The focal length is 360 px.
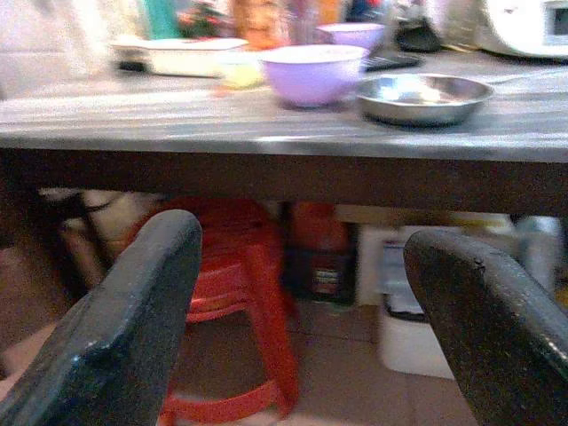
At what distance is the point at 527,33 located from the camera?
63.1 cm

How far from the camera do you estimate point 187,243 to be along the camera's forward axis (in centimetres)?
8.8

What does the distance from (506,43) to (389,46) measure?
0.309 meters

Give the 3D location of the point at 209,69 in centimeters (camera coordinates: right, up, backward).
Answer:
(-15.5, 28.1, -70.3)

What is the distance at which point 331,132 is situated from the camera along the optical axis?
39.6 centimetres

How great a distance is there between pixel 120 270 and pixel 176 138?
0.373m

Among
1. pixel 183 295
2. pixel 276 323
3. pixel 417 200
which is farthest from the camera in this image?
pixel 276 323

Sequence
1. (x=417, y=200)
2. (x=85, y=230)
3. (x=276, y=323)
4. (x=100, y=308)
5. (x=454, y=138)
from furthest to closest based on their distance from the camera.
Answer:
(x=85, y=230)
(x=276, y=323)
(x=417, y=200)
(x=454, y=138)
(x=100, y=308)

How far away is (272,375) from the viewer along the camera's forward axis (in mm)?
787

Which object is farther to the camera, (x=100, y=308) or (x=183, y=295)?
(x=183, y=295)

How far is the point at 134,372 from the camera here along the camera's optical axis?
6.2 cm

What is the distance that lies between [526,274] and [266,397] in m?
0.854

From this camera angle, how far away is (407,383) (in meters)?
0.900

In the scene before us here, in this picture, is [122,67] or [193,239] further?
[122,67]

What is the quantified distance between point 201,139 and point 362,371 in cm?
78.4

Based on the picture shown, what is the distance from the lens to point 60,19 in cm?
102.3

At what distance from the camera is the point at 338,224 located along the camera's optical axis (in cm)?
102.6

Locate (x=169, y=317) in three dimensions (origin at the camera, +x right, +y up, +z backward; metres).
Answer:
(-0.025, -0.022, -0.076)

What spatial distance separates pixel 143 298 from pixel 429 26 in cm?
94.4

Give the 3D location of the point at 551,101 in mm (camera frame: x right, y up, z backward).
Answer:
(332, 140, -450)

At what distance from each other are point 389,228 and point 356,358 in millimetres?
362

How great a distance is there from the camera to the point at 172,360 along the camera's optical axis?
81 mm

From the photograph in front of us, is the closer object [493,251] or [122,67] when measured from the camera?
[493,251]
